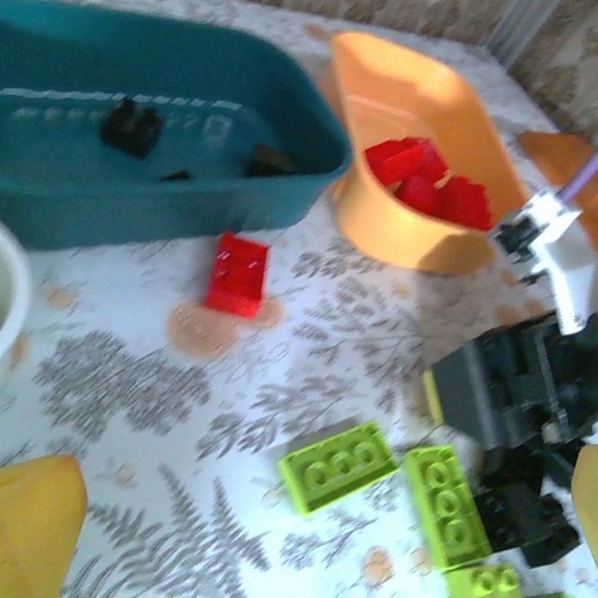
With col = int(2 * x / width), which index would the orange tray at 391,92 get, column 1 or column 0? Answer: column 1
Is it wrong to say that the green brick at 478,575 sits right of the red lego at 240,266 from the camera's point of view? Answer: no
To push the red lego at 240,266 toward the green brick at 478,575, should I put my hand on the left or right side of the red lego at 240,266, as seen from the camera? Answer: left
